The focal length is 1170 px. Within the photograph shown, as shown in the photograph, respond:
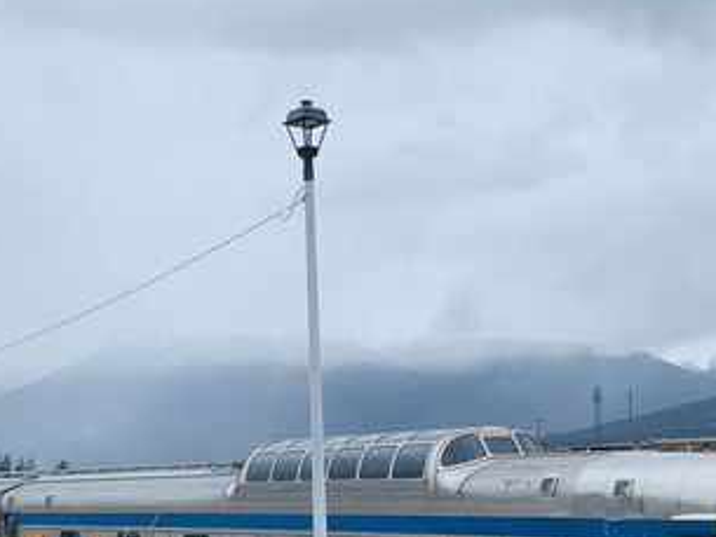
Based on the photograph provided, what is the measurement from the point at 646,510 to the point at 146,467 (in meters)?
16.1

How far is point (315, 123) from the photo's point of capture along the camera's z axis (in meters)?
14.7

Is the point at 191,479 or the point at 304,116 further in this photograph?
the point at 191,479

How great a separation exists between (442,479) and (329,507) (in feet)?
8.33

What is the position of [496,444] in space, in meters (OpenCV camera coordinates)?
(2.47, 3.18, 21.31)

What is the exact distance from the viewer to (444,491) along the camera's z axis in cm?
1969

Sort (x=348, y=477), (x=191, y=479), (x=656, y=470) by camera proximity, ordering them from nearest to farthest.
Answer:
1. (x=656, y=470)
2. (x=348, y=477)
3. (x=191, y=479)

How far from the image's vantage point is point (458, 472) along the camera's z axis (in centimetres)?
2002

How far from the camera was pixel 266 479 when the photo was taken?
22.6 m

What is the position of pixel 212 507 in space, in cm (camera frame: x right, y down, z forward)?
(-298, 490, 2362)

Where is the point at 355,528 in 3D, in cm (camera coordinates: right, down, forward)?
(-5, 467, 2092)

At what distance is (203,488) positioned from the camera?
24385 mm

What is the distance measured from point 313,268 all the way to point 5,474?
73.7 feet

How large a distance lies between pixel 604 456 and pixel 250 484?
740cm

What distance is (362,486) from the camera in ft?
68.6

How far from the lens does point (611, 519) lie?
57.8 ft

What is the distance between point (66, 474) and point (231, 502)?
1084 centimetres

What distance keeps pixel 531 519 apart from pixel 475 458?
2295 millimetres

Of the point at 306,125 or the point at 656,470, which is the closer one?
the point at 306,125

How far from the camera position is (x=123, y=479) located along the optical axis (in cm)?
2715

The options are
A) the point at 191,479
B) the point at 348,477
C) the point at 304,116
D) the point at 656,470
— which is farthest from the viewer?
the point at 191,479

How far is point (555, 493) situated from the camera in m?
18.3
